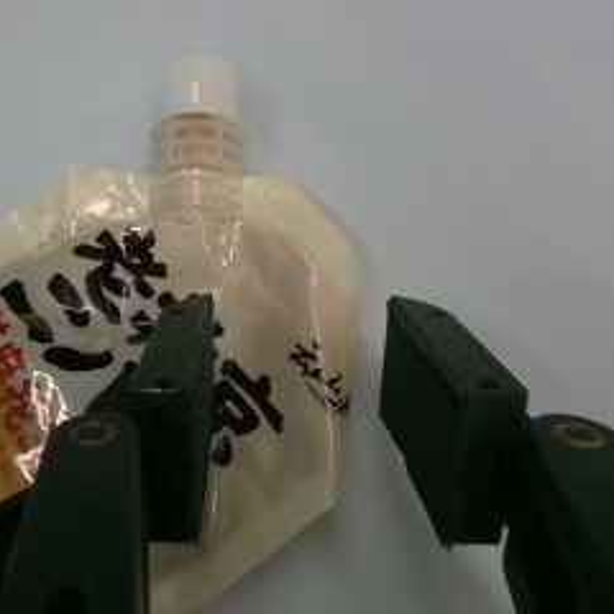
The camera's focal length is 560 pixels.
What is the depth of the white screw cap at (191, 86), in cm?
13.0
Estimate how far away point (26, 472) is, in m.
0.096
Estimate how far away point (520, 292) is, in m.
0.127
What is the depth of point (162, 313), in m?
0.091
